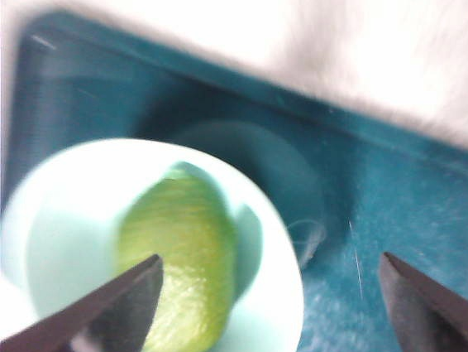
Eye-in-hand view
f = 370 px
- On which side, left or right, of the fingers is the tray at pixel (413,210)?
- Right
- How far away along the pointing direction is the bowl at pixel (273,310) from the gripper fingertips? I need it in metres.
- 0.027 metres
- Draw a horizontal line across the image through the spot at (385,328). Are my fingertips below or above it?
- Above
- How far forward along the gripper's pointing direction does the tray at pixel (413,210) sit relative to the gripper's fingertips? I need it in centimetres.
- 4.8 centimetres
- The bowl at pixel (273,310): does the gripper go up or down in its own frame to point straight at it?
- Down
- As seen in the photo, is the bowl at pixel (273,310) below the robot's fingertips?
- Yes
